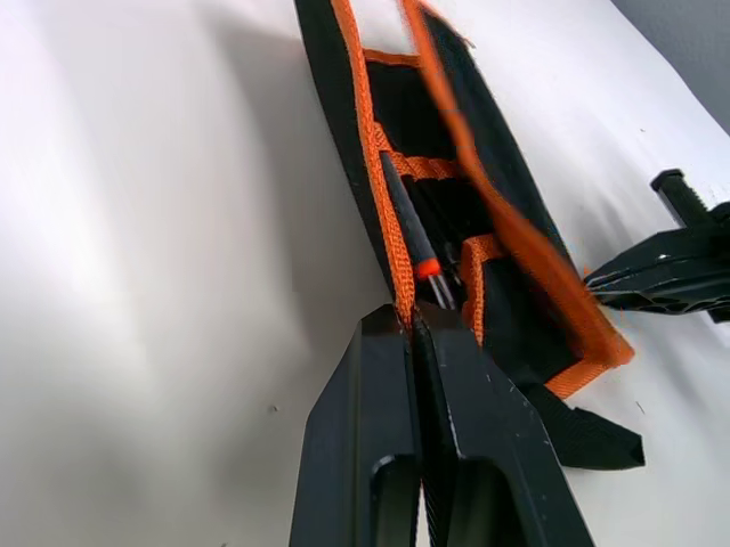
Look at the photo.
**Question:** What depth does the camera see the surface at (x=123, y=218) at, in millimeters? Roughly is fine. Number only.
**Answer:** 111

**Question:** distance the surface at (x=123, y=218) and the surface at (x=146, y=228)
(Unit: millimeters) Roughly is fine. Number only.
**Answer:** 6

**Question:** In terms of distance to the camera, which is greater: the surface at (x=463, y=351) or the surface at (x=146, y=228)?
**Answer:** surface at (x=146, y=228)

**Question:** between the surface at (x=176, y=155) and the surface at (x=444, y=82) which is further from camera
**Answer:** surface at (x=444, y=82)

